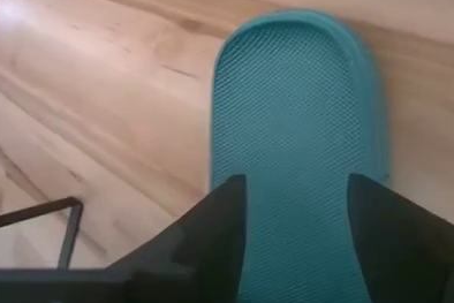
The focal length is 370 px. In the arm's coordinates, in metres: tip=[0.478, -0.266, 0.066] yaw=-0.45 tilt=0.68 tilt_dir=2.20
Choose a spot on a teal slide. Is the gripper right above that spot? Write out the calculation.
Teal slide: at (299, 126)
Going straight down, the gripper lands at: (363, 163)
Error right in the image ~ -0.028 m
Error up in the image ~ 0.014 m
Image right, in the arm's axes = (cos(yaw), sin(yaw)) = (cos(-0.45), sin(-0.45)) = (0.900, -0.435)
Image up, in the arm's axes = (-sin(yaw), cos(yaw)) = (0.435, 0.900)
Move = error right * image right + error up * image up = -0.028 * (0.900, -0.435) + 0.014 * (0.435, 0.900) = (-0.019, 0.025) m
New position = tip + move = (0.478, -0.266) + (-0.019, 0.025) = (0.459, -0.241) m
Length of the move = sqrt((-0.019)**2 + 0.025**2) = 0.031 m
Lined up (within 0.02 m)? 0.031 >= 0.02, so no
